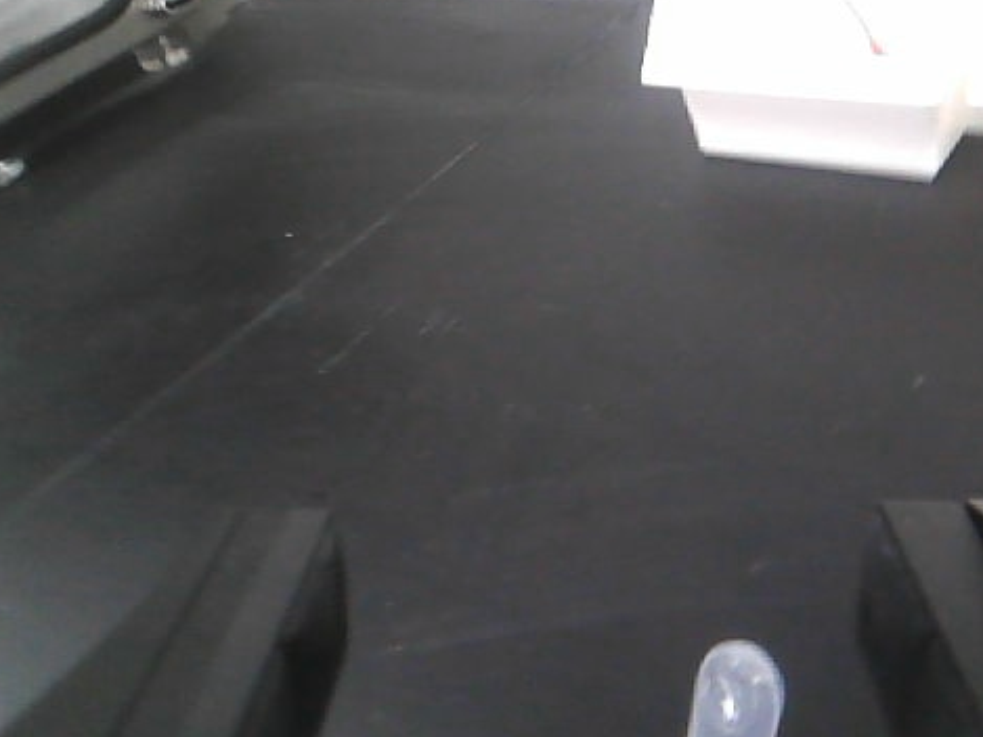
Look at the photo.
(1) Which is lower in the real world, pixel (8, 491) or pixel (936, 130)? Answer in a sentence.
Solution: The one that's lower is pixel (8, 491).
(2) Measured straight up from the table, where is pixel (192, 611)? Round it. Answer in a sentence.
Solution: Relative to the table, the height of pixel (192, 611) is 8 inches.
